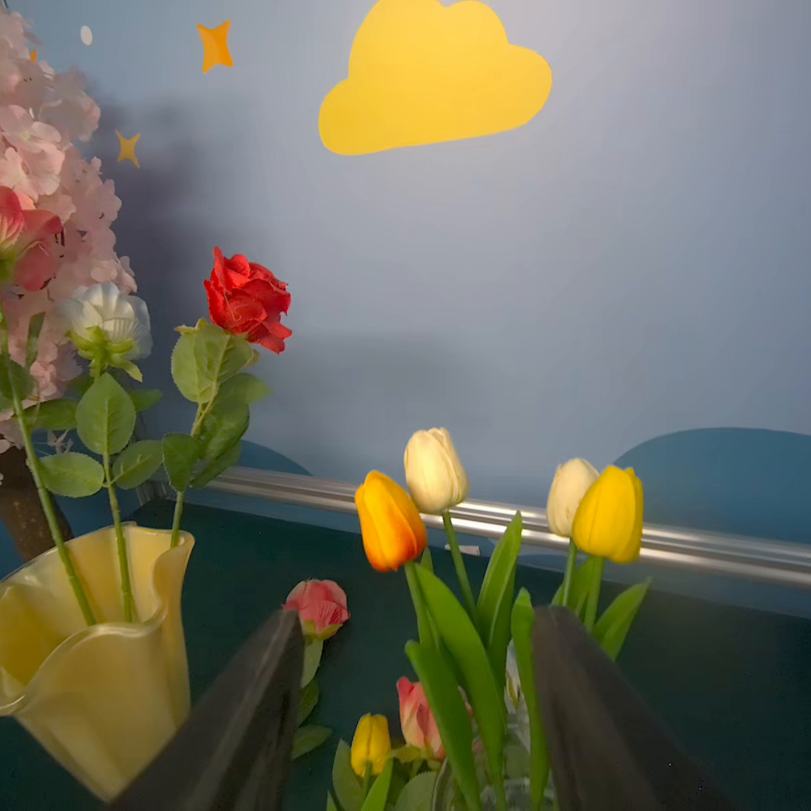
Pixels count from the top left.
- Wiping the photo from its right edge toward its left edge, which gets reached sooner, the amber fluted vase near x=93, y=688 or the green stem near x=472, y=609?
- the green stem
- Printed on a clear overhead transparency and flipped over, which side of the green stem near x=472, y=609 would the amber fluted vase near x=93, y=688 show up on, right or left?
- right
